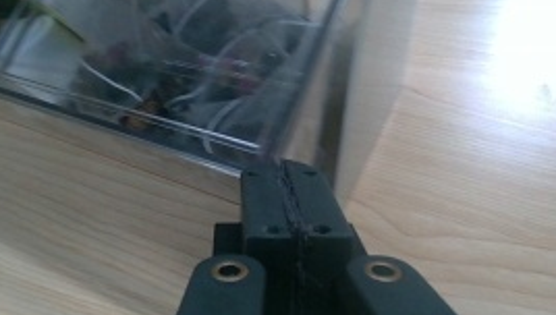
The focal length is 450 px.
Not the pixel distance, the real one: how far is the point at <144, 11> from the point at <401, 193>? Roughly 5.9 inches.
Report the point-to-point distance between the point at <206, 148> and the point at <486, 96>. They're about 7.9 inches apart.
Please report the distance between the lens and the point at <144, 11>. Estimated at 8.2 inches.
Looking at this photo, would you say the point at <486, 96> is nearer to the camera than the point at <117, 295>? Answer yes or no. no
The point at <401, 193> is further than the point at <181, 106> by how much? 1.9 inches, approximately.
